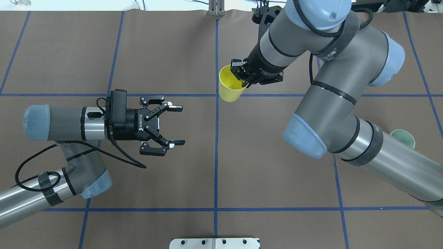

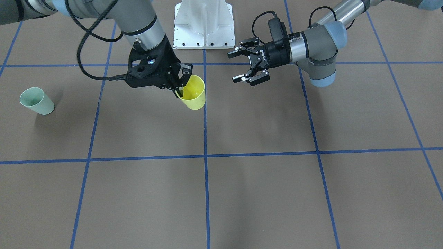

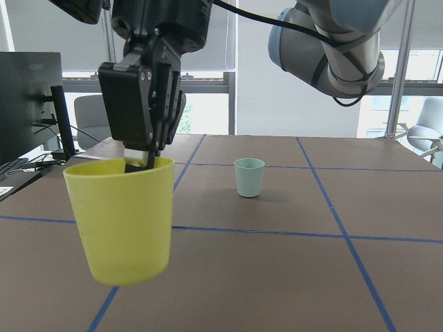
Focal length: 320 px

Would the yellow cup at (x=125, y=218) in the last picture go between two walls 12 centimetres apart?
yes
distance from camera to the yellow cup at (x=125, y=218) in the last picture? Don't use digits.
twenty-five centimetres
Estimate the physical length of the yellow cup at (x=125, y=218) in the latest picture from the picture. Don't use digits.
eleven centimetres
